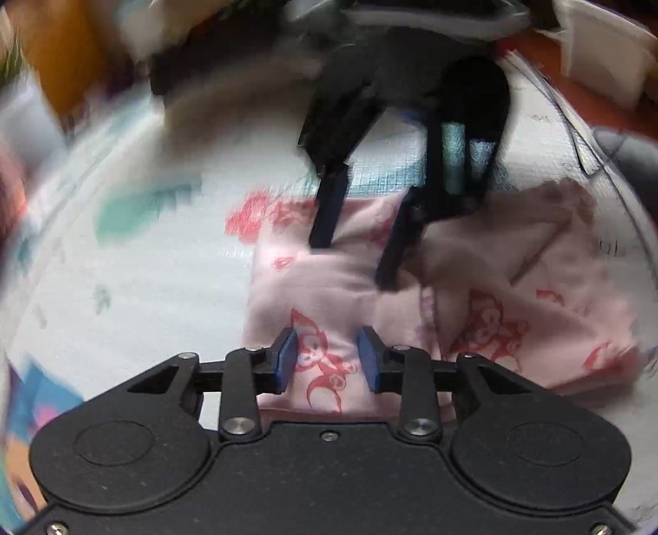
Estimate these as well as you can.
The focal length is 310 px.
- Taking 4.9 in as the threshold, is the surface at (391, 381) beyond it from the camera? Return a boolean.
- False
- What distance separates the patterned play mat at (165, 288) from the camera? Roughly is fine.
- 8 in.
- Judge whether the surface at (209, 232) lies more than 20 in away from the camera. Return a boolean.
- False
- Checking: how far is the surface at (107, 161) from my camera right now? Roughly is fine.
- 18 in.
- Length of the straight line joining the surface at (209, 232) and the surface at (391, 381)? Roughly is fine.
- 8 in.
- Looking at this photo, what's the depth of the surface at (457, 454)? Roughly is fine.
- 2 in.
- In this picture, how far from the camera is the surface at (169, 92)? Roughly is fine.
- 14 in.
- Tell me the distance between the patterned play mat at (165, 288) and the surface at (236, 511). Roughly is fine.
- 8 in.
